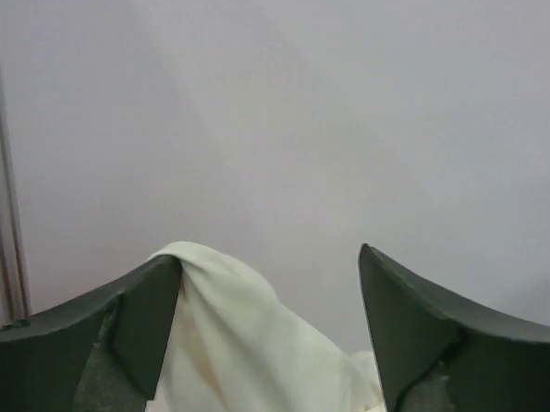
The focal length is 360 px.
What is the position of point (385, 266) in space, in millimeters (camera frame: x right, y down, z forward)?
(35, 20, 116)

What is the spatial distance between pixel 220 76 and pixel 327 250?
1.002 feet

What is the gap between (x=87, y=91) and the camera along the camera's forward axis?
0.456 meters

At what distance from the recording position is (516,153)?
0.496 m

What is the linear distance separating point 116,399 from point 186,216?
0.471m

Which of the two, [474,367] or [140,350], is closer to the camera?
[474,367]

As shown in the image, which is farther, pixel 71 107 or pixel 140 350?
pixel 71 107

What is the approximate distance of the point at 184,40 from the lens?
427 millimetres

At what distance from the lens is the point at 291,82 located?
17.74 inches

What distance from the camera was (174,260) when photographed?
0.445ft

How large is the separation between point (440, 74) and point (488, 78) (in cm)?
6.1

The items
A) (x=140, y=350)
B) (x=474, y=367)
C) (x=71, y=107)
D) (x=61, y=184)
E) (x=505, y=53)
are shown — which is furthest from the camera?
(x=61, y=184)

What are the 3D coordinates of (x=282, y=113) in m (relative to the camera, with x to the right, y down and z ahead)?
(0.009, -0.120, 0.470)

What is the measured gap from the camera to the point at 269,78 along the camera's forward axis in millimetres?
449

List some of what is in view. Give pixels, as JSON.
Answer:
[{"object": "white t-shirt", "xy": [250, 358]}]

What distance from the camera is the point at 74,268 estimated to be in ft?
1.953

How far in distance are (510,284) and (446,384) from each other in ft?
2.155

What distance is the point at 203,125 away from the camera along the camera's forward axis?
0.477m
